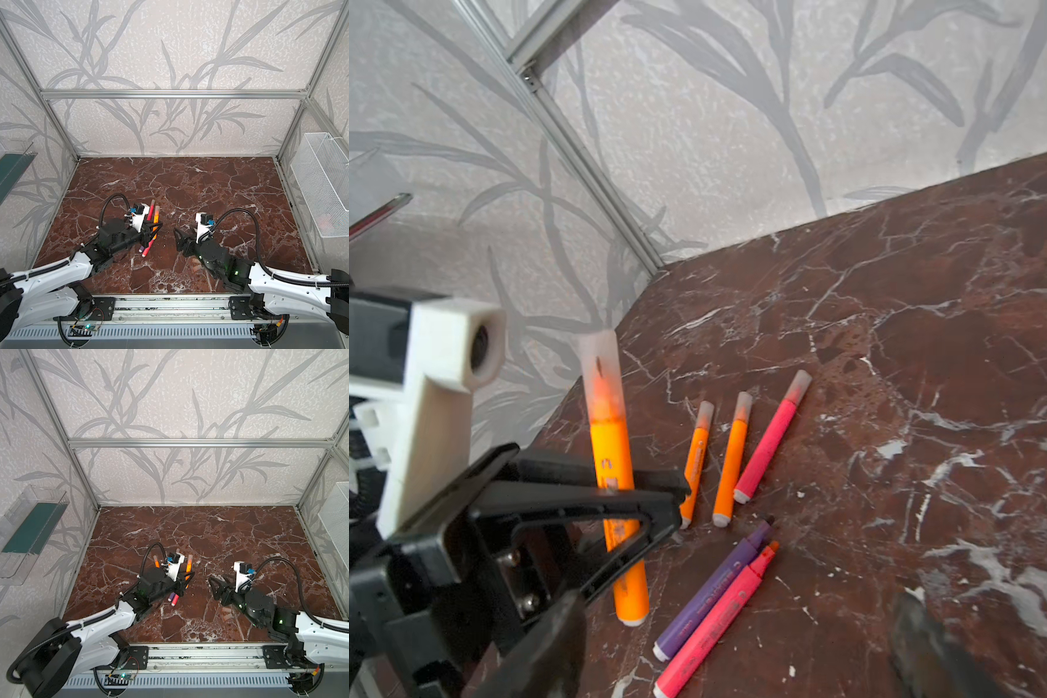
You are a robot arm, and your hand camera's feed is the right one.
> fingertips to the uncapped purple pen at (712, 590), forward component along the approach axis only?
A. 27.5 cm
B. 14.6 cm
B
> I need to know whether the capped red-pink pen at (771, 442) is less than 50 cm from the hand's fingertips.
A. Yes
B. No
A
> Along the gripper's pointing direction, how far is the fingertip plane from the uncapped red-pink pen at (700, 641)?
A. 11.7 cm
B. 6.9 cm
A
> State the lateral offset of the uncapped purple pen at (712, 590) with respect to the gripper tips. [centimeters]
1.2 cm to the left
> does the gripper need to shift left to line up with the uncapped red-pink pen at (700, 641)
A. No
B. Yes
B
